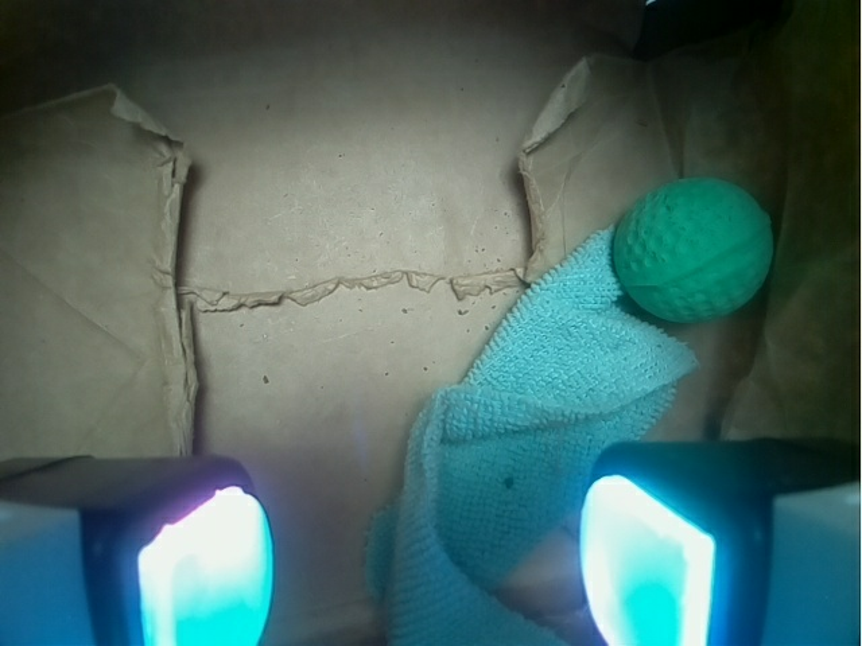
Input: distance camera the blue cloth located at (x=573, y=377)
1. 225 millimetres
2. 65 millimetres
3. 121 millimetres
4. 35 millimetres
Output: 3
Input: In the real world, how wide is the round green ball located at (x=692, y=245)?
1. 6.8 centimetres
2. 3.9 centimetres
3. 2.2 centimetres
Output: 2
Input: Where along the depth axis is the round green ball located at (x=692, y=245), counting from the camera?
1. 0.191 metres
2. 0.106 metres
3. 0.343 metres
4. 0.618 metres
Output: 2
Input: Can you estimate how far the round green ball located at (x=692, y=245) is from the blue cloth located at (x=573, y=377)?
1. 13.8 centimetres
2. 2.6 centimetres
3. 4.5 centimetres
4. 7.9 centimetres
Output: 3
